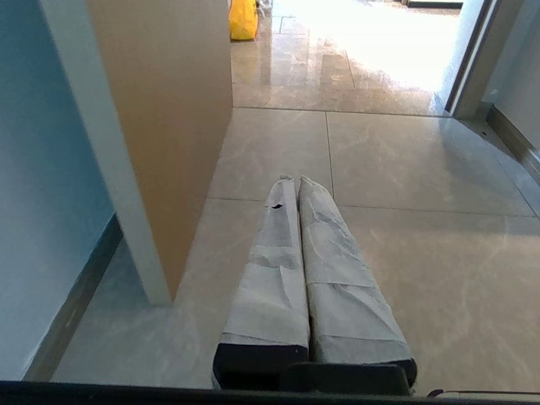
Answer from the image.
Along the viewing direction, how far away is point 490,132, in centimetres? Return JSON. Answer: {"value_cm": 150.1}
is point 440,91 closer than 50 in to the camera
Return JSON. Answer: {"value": false}
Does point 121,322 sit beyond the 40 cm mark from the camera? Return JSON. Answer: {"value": true}
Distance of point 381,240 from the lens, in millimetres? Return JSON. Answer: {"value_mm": 1032}
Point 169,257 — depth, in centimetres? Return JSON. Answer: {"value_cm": 79.5}
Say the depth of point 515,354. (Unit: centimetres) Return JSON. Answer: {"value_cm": 78.6}
